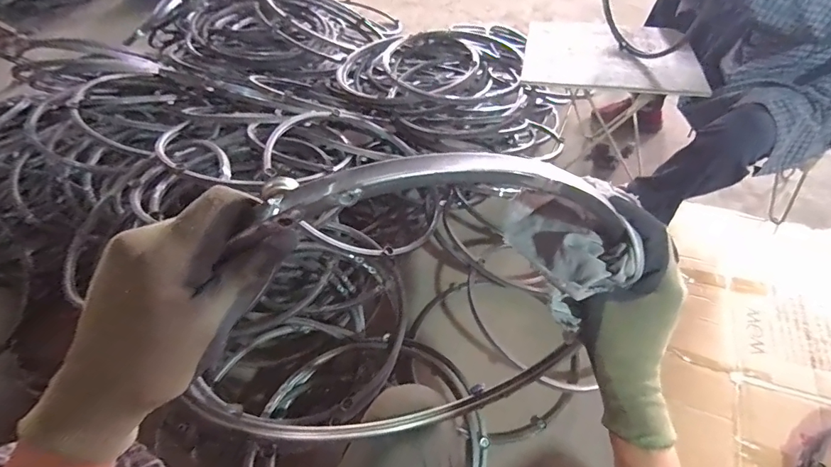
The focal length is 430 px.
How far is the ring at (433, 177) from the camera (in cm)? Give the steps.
Endpoints: (197, 388), (634, 281)
Actual size ≈ 39.4 cm
Size in the image = √((634 − 197)² + (388 − 281)²) = 450 px
Distance = focal length × actual size ÷ size in the image = 430 × 39.4 ÷ 450 = 37.6 cm
